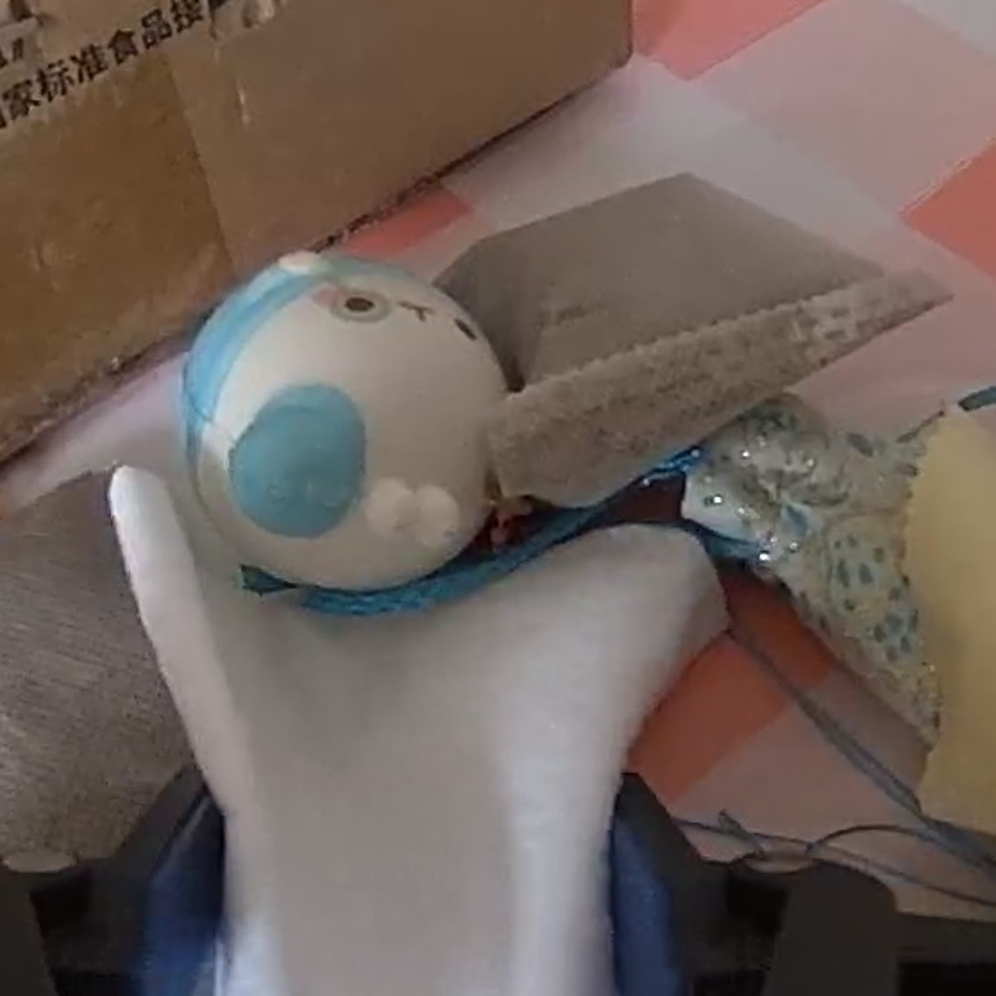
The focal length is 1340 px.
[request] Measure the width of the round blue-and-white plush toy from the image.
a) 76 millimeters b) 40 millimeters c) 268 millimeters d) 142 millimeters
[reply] b)
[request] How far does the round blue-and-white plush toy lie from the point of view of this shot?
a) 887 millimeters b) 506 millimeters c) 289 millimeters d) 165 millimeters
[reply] d)
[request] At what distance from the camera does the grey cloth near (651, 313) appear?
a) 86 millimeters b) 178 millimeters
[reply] b)
